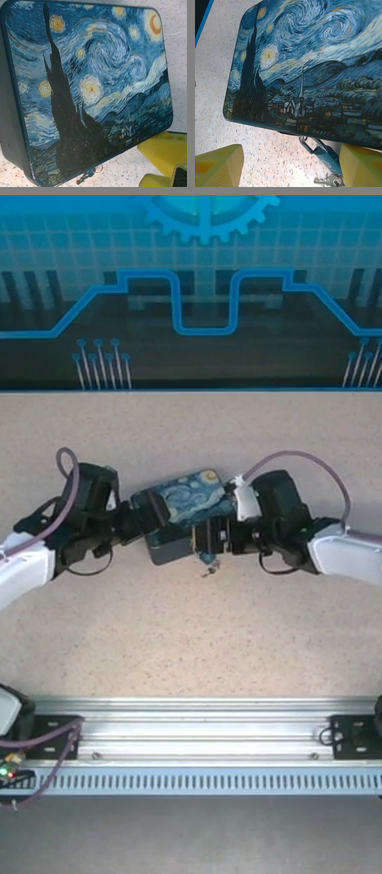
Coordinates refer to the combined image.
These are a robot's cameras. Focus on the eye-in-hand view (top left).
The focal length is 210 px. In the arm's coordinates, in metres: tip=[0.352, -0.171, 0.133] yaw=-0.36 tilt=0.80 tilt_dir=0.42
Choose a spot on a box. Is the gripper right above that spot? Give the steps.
Box: at (93, 83)
Where the gripper would land: (24, 154)
Error right in the image: about 0.055 m
Error up in the image: about 0.050 m
Image right, in the arm's axes = (cos(yaw), sin(yaw)) = (cos(-0.36), sin(-0.36)) = (0.936, -0.352)
Image up, in the arm's axes = (-sin(yaw), cos(yaw)) = (0.352, 0.936)
Move = error right * image right + error up * image up = 0.055 * (0.936, -0.352) + 0.050 * (0.352, 0.936) = (0.069, 0.027) m
New position = tip + move = (0.352, -0.171) + (0.069, 0.027) = (0.421, -0.144) m
Distance to move = sqrt(0.069^2 + 0.027^2) = 0.074 m
Lined up (within 0.02 m)? 0.074 >= 0.02, so no
